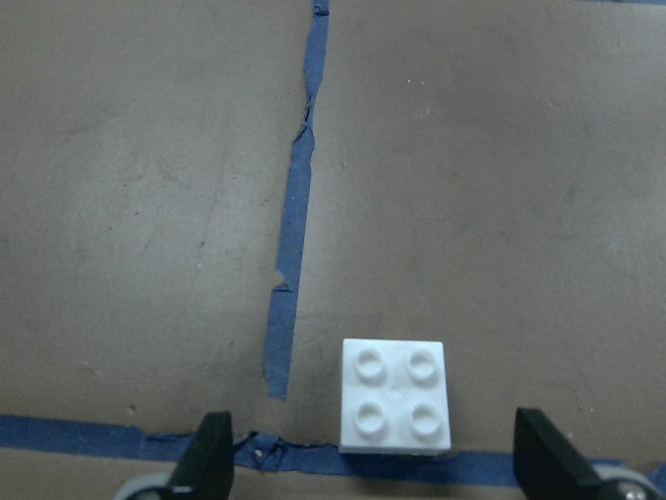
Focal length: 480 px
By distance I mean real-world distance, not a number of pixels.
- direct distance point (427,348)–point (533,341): 48 mm
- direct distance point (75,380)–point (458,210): 156 mm
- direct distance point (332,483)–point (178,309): 81 mm
